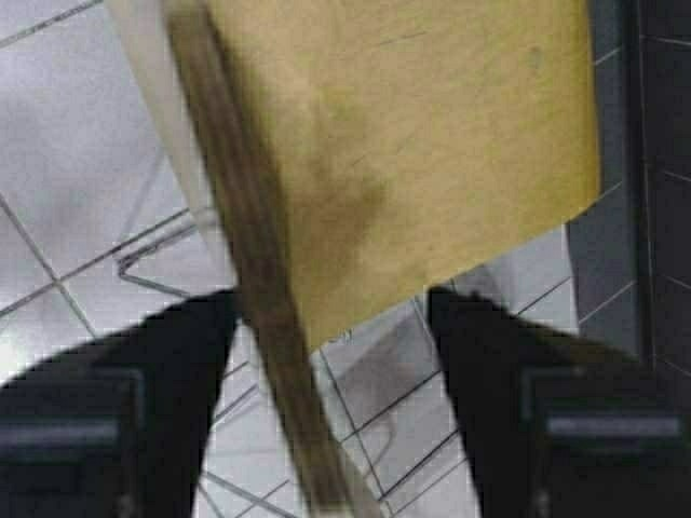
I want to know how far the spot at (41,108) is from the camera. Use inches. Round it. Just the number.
32
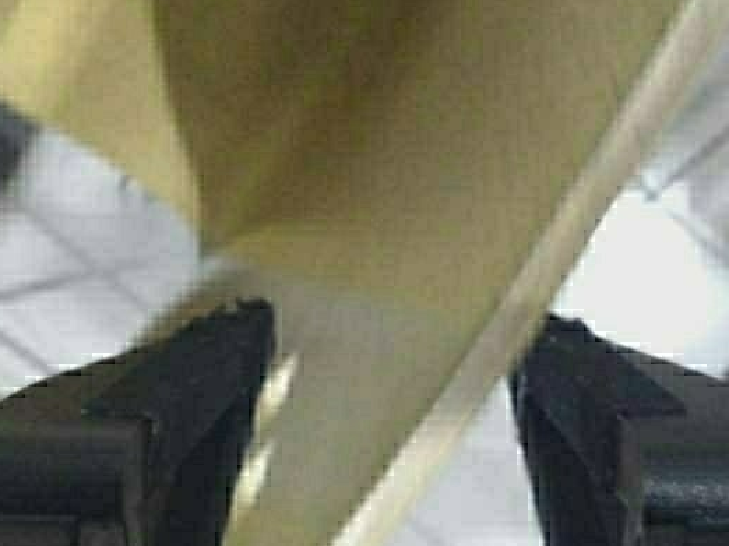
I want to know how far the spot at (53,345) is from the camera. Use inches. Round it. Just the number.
45
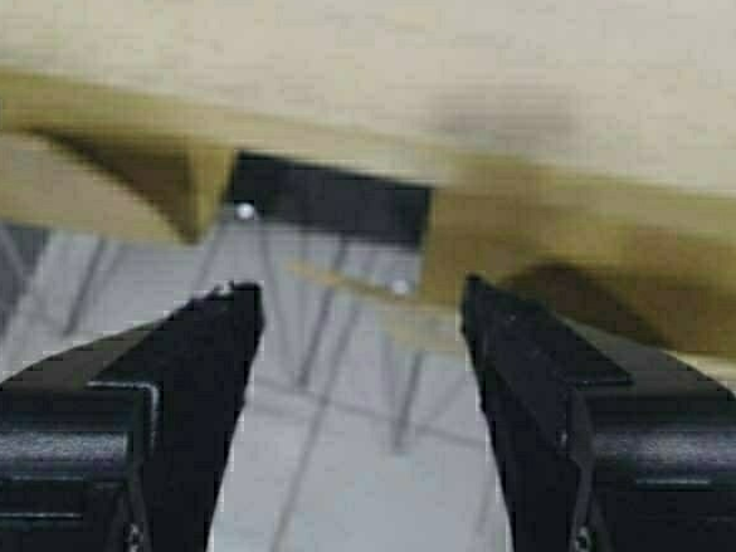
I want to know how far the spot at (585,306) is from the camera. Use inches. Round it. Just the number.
35
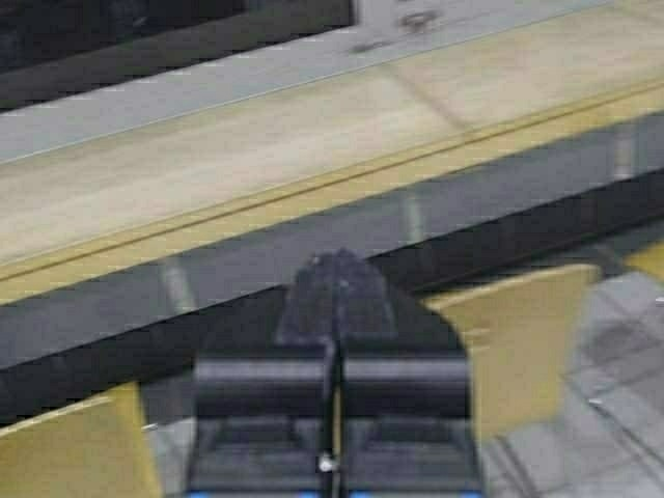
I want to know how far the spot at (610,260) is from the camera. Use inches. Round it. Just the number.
80
